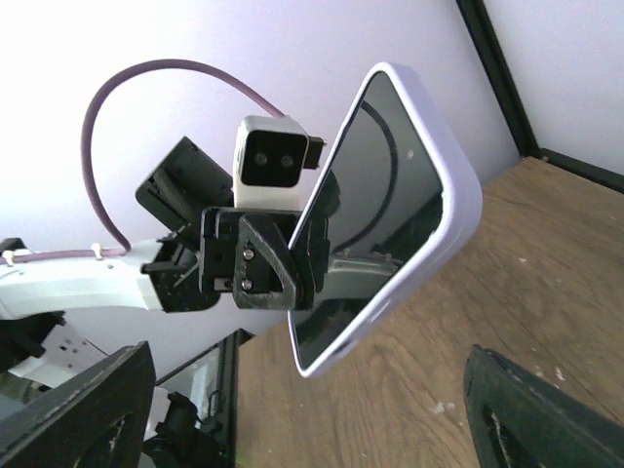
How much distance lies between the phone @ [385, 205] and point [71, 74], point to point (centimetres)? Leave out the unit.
67.5

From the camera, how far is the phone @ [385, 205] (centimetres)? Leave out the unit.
13.5

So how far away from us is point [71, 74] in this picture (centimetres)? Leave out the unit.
60.9

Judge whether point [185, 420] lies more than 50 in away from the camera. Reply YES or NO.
NO

